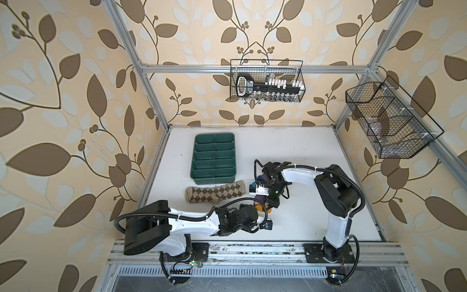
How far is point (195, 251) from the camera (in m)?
0.749
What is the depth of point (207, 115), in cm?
119.0
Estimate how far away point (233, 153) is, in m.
1.007
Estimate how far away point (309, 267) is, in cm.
72.8
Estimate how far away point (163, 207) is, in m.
0.474
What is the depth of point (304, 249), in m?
0.763
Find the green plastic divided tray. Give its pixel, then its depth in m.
(213, 161), 0.970 m
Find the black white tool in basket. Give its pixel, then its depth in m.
(246, 86), 0.851 m
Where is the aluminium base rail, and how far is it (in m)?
(199, 259), 0.732 m
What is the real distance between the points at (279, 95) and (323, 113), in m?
0.457
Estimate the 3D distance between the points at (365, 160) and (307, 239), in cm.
56.2
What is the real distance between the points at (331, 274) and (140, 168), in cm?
102.3
